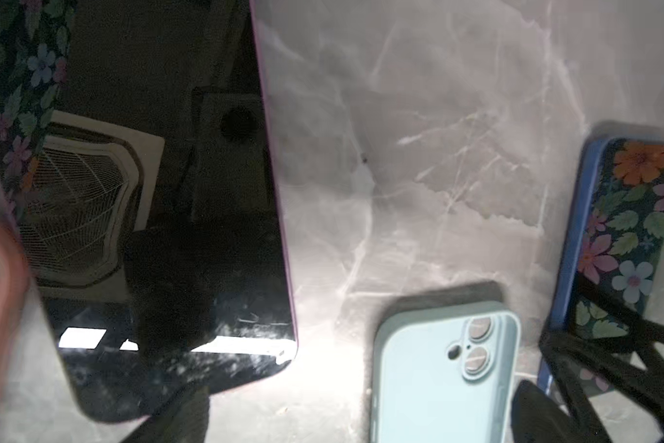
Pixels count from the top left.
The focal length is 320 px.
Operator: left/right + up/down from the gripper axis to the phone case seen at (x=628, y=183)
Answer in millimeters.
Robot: Right 146 mm and up 23 mm
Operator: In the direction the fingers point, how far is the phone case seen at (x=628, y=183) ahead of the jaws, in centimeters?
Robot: 10 cm
